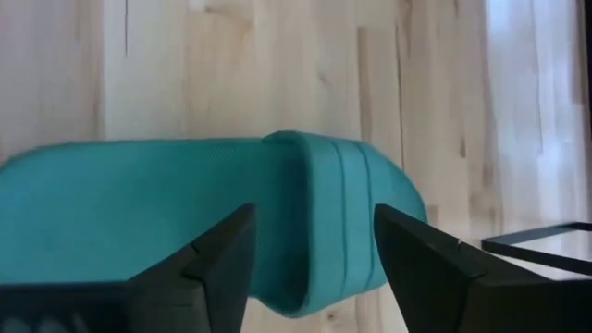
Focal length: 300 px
point [190, 274] range from camera (cm): 6.0
point [393, 97] distance from lens (cm): 26.9
point [554, 117] z distance from camera (cm): 38.7
d_depth(point [312, 74], point [214, 111]) (cm): 3.3
